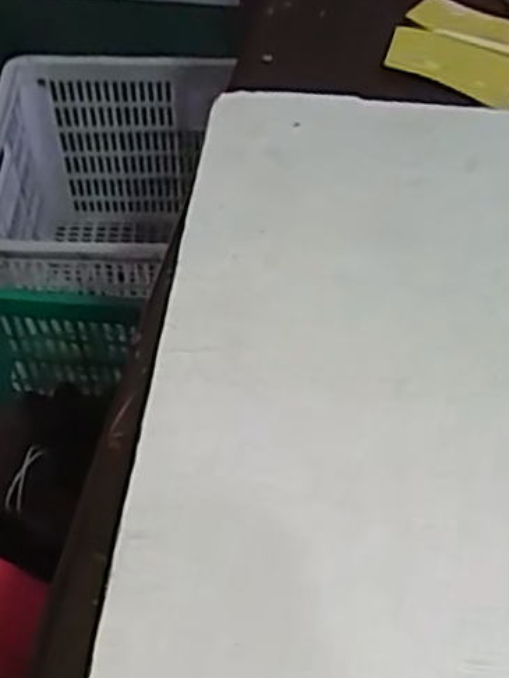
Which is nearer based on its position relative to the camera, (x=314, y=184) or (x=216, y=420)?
(x=216, y=420)

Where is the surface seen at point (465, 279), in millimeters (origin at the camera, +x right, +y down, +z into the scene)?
(89, -25, 342)

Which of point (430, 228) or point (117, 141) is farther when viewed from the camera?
point (117, 141)

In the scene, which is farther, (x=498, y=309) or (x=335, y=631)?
(x=498, y=309)

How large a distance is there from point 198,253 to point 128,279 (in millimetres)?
717

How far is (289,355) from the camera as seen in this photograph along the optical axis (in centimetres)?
31.7

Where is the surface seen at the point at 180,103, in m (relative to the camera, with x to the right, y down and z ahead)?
(-0.119, -0.377, 1.356)

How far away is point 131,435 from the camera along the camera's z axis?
0.954ft

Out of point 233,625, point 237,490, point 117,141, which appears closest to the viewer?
point 233,625

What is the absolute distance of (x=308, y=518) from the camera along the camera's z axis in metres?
0.262

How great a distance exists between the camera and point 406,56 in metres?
0.448

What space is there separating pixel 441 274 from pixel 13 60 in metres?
1.121

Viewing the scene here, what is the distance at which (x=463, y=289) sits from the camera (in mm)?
338

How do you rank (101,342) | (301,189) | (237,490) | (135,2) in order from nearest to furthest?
(237,490) < (301,189) < (101,342) < (135,2)

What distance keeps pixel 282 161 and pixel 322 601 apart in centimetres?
21.7

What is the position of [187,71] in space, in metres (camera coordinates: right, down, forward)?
(-0.104, -0.417, 1.322)

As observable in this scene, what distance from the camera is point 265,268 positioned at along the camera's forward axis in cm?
34.9

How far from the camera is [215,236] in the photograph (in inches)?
14.10

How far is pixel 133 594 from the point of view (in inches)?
9.59

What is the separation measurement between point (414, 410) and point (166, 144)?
118.7 cm

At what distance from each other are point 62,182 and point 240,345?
1.215 m

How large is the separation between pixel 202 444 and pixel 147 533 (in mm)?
40

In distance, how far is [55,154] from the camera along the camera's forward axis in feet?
4.639
